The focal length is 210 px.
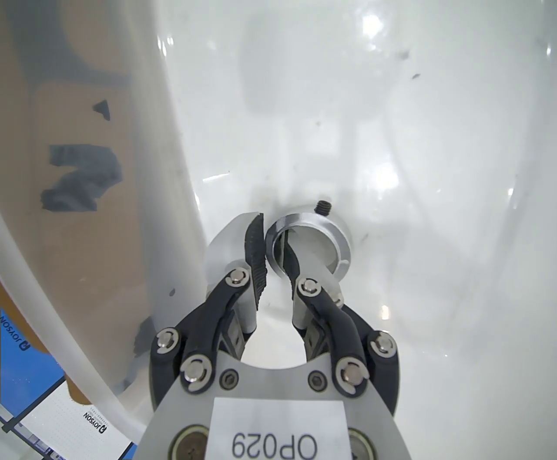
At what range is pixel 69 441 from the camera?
67.99 inches

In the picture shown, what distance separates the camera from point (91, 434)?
1.91 m

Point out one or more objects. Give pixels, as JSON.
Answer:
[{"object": "clear bin", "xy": [174, 164]}, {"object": "metal collar", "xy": [341, 238]}]

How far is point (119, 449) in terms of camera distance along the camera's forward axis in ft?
6.92
